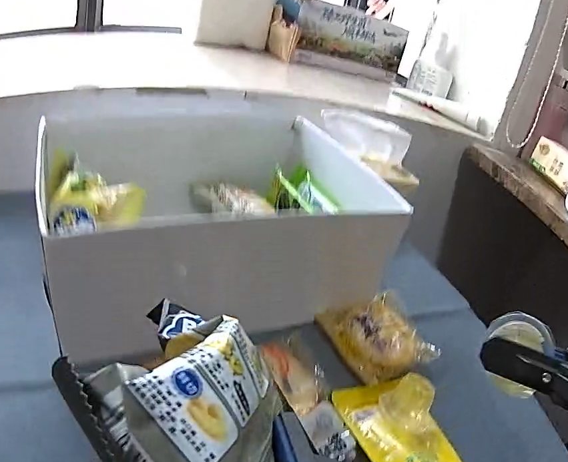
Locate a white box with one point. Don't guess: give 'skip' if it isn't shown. (219,256)
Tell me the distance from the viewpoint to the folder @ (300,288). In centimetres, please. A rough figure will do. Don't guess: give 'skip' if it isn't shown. skip
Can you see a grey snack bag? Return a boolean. True
